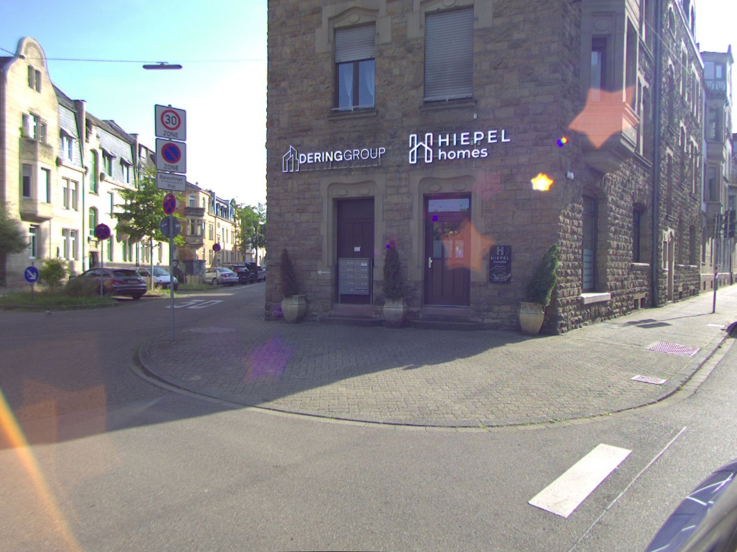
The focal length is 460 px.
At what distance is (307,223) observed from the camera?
11.5 m

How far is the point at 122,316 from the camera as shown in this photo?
13789 mm

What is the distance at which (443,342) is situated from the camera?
865 centimetres

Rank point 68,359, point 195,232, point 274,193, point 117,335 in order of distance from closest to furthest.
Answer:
point 68,359
point 117,335
point 274,193
point 195,232

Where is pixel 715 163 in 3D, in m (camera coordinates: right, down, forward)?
(21.37, -6.72, 29.98)

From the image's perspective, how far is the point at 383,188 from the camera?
1098 cm

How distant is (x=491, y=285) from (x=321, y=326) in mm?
3902

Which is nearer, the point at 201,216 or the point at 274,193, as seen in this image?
the point at 274,193

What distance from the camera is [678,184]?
1974cm

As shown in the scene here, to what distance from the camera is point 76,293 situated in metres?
16.8

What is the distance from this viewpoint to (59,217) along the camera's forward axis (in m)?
31.0

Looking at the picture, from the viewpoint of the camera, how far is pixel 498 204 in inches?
406

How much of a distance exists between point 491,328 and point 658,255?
1082cm

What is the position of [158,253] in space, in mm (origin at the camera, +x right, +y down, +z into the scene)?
(-23439, -2430, 49432)

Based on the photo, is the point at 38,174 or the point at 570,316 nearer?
the point at 570,316

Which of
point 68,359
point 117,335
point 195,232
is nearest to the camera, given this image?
point 68,359

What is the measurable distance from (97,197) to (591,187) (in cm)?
3708

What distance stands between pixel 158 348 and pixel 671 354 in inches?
351

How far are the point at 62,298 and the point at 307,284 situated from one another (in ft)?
33.9

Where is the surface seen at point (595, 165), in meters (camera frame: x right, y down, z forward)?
(5.62, -2.65, 11.84)

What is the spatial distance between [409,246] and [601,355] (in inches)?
179

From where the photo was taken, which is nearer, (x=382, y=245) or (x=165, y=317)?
(x=382, y=245)

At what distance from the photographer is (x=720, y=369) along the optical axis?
7.43 metres
